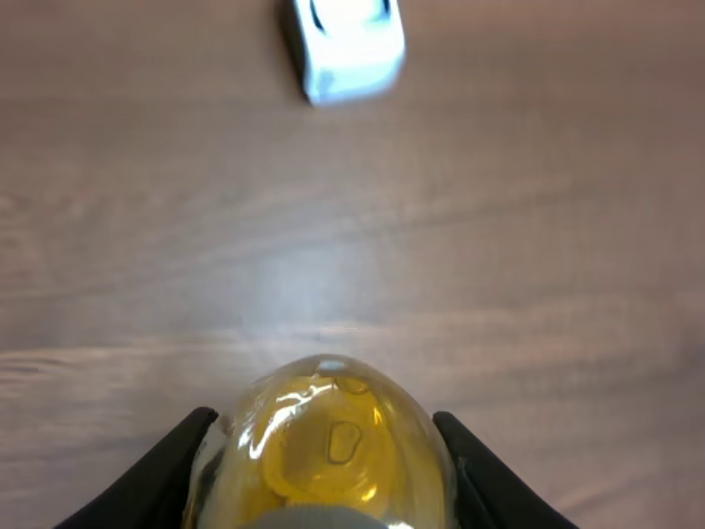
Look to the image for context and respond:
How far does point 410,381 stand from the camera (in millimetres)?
412

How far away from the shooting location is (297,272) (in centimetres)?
40.7

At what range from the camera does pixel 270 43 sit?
449 millimetres

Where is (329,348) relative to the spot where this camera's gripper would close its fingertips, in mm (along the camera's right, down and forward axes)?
(-13, 37, 305)

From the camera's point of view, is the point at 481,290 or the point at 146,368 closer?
the point at 146,368

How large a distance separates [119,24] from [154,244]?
0.208m

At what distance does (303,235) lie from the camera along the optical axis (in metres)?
0.415

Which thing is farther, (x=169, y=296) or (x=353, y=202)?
(x=353, y=202)

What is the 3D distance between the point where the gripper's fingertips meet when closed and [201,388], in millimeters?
300

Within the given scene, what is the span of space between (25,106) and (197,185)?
0.509 ft

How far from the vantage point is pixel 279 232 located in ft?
1.347

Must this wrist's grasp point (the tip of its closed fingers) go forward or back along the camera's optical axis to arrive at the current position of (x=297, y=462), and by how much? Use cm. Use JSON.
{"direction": "back", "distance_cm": 2.5}

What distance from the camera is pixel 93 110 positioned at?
0.391 metres

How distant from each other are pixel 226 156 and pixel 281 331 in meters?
0.160

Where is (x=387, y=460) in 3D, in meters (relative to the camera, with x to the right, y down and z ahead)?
(0.005, 0.030, 0.072)

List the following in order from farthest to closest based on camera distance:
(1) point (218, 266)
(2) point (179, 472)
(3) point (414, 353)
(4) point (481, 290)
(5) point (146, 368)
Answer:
(4) point (481, 290) > (3) point (414, 353) > (1) point (218, 266) > (5) point (146, 368) > (2) point (179, 472)

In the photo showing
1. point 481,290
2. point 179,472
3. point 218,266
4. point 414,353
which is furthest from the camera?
point 481,290

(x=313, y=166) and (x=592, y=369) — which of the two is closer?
(x=313, y=166)

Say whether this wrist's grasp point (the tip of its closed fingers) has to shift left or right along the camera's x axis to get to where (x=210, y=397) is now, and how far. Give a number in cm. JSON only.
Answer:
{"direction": "left", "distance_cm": 10.4}

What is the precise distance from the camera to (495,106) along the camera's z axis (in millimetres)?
499

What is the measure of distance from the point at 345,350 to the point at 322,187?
0.478 ft

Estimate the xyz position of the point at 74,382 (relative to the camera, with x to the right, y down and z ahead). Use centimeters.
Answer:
(-20.9, 8.9, 34.3)

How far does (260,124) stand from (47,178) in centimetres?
18.3

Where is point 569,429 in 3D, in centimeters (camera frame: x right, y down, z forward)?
(19.4, 14.9, 44.1)

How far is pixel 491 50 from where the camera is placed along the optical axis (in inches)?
20.26

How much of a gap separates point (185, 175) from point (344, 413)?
368mm

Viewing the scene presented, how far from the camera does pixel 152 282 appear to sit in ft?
1.225
